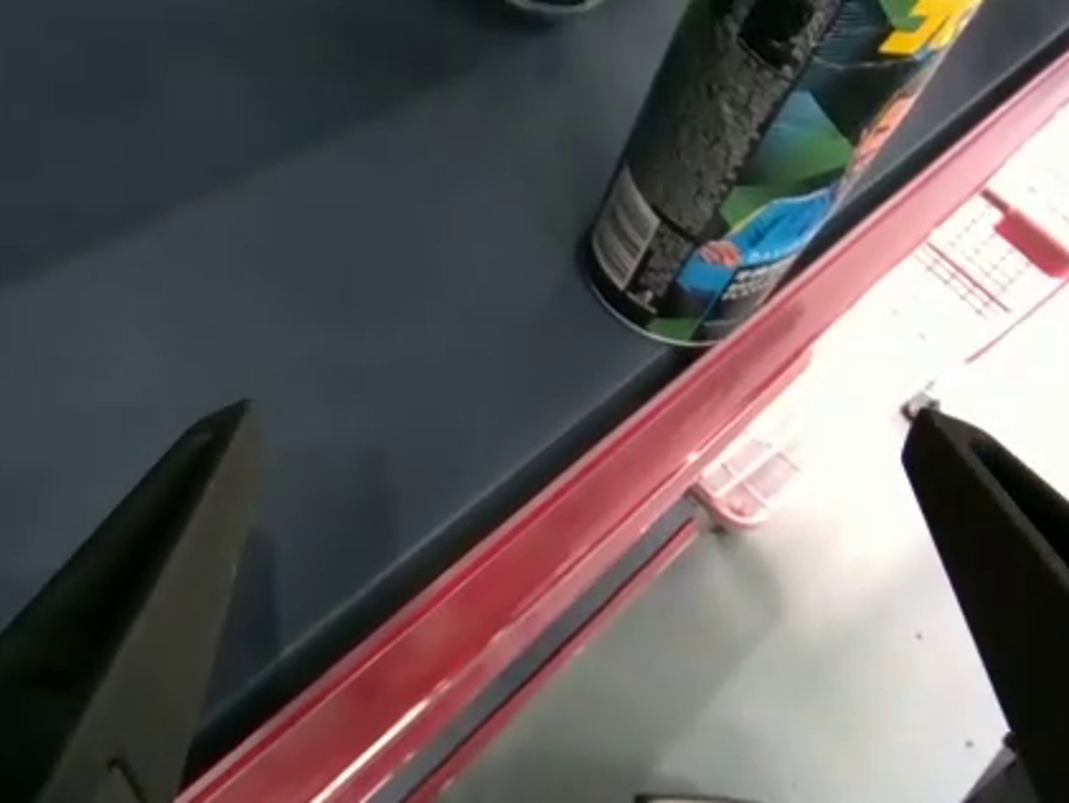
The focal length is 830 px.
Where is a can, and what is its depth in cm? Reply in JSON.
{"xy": [790, 77], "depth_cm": 19.8}
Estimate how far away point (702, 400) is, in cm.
29.6
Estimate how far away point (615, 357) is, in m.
0.28
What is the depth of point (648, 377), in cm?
27.7
